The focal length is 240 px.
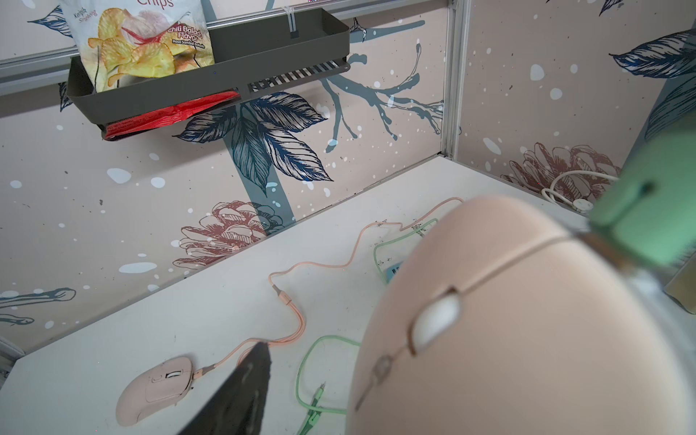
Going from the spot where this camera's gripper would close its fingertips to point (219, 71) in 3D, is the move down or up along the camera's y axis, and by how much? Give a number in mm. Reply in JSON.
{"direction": "up", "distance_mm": 235}

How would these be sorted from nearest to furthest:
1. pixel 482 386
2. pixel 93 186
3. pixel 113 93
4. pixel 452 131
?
pixel 482 386 → pixel 113 93 → pixel 93 186 → pixel 452 131

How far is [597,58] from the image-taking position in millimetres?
455

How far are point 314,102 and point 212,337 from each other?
0.518 metres

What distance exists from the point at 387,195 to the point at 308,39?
0.394 metres

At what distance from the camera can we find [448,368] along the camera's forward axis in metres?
0.077

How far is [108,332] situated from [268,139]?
49.4 cm

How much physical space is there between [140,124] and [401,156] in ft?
2.145

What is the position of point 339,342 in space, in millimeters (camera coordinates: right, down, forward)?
(-11, 198, 397)

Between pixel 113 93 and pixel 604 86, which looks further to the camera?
pixel 604 86

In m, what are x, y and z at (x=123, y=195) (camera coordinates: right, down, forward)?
(-0.448, -0.033, 0.490)

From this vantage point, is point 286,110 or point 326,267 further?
point 286,110

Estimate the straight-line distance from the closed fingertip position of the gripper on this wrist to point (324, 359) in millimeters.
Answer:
330

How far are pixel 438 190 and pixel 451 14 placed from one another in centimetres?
43.8

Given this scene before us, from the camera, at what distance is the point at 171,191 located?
0.529 metres

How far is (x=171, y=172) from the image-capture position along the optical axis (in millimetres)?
516

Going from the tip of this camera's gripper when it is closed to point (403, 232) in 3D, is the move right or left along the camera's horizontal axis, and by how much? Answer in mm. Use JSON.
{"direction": "right", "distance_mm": 131}

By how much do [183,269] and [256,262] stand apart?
7.74 inches

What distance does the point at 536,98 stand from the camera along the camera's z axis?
0.571 m

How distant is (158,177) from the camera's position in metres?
0.508

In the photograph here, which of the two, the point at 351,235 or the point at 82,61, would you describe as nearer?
the point at 82,61

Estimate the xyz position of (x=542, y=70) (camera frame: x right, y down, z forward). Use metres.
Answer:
(0.432, -0.293, 0.537)

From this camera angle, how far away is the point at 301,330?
0.422 m

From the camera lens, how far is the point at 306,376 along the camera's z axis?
0.366 meters

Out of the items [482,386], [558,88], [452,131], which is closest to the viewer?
[482,386]

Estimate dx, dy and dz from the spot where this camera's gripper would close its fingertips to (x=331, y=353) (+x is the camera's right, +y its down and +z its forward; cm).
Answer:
(-2.4, 15.8, 29.1)

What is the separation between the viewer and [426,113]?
769 millimetres
